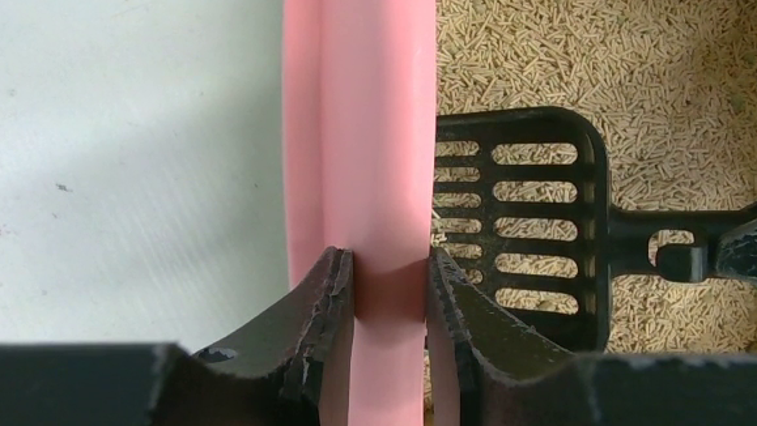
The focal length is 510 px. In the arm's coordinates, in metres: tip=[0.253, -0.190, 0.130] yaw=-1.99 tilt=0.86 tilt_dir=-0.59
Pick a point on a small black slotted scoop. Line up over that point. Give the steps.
Small black slotted scoop: at (756, 243)
Spot straight below the gripper: (393, 257)
Gap right in the picture ≈ 0.115 m
Gap up in the picture ≈ 0.003 m
Picture right, in the arm's axes = (cos(yaw), sin(yaw)) = (cos(-1.99), sin(-1.99)) = (-0.407, -0.913)
Picture up, in the arm's axes = (-sin(yaw), cos(yaw)) = (0.913, -0.407)
Move = gap right * picture right + gap up * picture up = 0.115 * (-0.407, -0.913) + 0.003 * (0.913, -0.407) = (-0.044, -0.106) m
New position = tip + move = (0.253, -0.190) + (-0.044, -0.106) = (0.209, -0.296) m
Length of the move = sqrt((-0.044)^2 + (-0.106)^2) = 0.115 m
Lined up before moving (within 0.02 m)? 0.115 >= 0.02, so no
